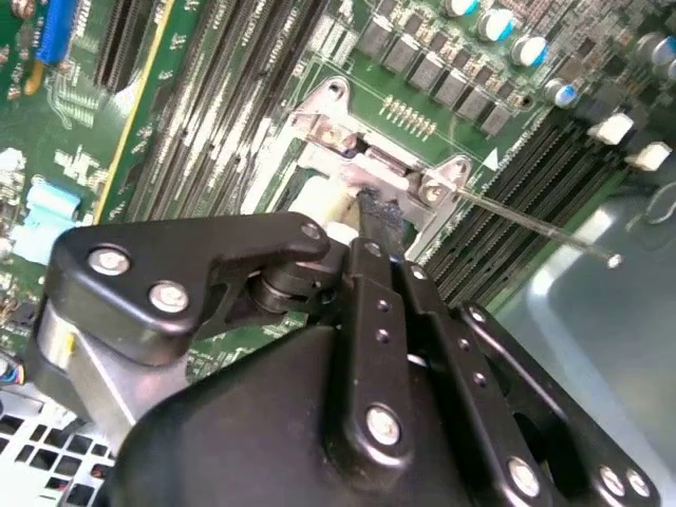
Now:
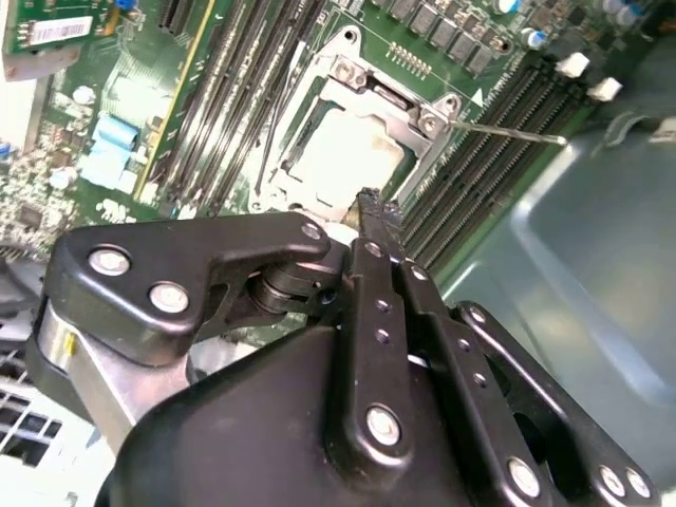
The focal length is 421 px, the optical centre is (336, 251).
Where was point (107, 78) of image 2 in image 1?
[38, 139]
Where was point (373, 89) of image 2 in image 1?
[364, 152]
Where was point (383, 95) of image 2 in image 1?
[377, 158]
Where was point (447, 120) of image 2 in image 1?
[454, 187]
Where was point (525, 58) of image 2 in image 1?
[549, 116]
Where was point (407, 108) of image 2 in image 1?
[405, 173]
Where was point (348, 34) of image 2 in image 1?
[332, 88]
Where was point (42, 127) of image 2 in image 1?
out of view
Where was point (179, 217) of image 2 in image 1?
hidden
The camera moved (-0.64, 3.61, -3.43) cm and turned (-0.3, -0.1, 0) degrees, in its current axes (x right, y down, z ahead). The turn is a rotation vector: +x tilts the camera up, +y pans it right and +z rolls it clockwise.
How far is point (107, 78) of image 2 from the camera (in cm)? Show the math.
Match in image 1: (38, 139)
Lens distortion: small
With the camera's turn undone = (38, 139) rotated by (0.3, 0.1, 0) degrees = (39, 137)
Shift in x = 39 - 107 = -68 px
Pixels from centre = 39 - 336 = -297 px
Depth = (focal length · move right - pixels from centre · move ahead) / shift = (421 · (-0.64) - (-297) · (-3.43)) / (-68) = (-269.44 - 1018.71) / (-68) = -1288.15 / (-68) = 18.9 cm
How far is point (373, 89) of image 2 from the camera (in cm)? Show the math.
Match in image 1: (364, 152)
Lens distortion: small
With the camera's turn undone = (364, 152) rotated by (0.3, 0.1, 0) degrees = (365, 150)
Shift in y = 150 - 89 = 61 px
Pixels from centre = 150 - 251 = -101 px
Depth = (focal length · move down - pixels from centre · move ahead) / shift = (421 · 3.61 - (-101) · (-3.43)) / 61 = (1519.81 - 346.43) / 61 = 1173.38 / 61 = 19.2 cm
